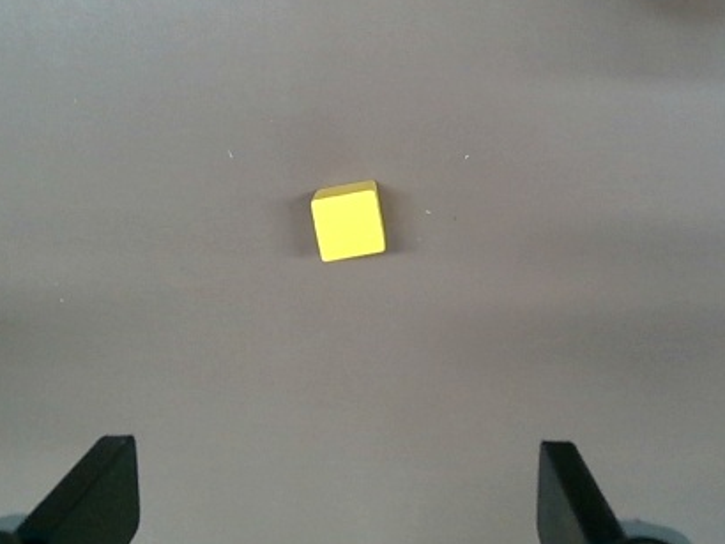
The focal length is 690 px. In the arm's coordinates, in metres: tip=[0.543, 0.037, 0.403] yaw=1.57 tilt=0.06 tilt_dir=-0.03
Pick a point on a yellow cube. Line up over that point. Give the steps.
Yellow cube: at (347, 211)
Where the gripper would land: (371, 205)
Offset right in the picture ~ -0.018 m
Offset up in the picture ~ -0.004 m
Picture right, in the arm's axes = (cos(yaw), sin(yaw)) = (cos(1.57), sin(1.57)) = (0.001, 1.000)
Picture up, in the arm's axes = (-sin(yaw), cos(yaw)) = (-1.000, 0.001)
Move = offset right * picture right + offset up * picture up = -0.018 * (0.001, 1.000) + (-0.004) * (-1.000, 0.001) = (0.004, -0.018) m
New position = tip + move = (0.543, 0.037) + (0.004, -0.018) = (0.547, 0.019) m
Length of the move = sqrt(0.004**2 + (-0.018)**2) = 0.018 m
Lined up already (within 0.02 m)? 0.018 < 0.02, so yes
